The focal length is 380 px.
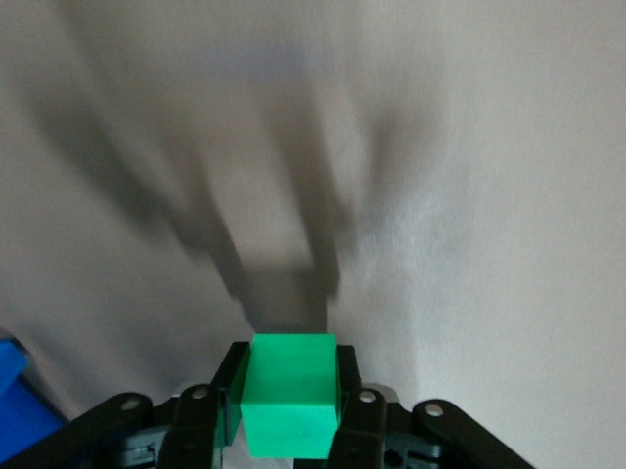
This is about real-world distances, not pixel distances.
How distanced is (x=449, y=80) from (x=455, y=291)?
0.305 ft

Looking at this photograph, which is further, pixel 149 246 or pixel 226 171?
pixel 149 246

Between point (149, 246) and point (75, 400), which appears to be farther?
point (75, 400)

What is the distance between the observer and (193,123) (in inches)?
5.28

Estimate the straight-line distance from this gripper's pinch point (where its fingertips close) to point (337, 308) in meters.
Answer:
0.040

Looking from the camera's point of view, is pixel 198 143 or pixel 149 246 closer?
pixel 198 143

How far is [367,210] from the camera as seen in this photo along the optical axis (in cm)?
15.0

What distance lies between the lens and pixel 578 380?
0.201 metres

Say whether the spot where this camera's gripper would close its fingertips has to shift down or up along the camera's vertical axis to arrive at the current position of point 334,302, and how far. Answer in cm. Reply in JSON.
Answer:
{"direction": "up", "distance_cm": 3.2}

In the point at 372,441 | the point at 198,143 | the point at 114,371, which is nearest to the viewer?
the point at 372,441

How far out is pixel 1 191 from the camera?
0.153m

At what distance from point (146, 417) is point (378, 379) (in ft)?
0.443

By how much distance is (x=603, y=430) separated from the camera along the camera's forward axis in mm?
224

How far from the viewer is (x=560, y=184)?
0.139m

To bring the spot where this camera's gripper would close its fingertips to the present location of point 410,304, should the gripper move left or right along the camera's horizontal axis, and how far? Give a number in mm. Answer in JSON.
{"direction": "right", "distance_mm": 55}

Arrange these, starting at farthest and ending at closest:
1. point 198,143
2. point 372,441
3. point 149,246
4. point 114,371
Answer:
point 114,371 > point 149,246 > point 198,143 > point 372,441

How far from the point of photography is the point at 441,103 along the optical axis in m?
0.125

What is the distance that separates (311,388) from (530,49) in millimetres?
131

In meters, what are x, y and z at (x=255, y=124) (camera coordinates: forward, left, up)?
(0.133, 0.021, 0.040)

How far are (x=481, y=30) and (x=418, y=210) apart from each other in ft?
0.209

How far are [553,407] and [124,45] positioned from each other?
272mm

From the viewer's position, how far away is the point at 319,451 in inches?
5.43

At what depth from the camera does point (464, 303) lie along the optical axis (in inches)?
6.93

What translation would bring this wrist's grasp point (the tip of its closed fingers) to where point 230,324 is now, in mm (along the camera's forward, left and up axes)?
(28, 33, 18)

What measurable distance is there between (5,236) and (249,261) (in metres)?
0.108

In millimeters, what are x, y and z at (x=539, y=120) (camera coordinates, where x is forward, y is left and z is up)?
(127, -75, 40)

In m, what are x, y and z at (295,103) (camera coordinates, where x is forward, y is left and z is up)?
(0.128, 0.007, 0.046)
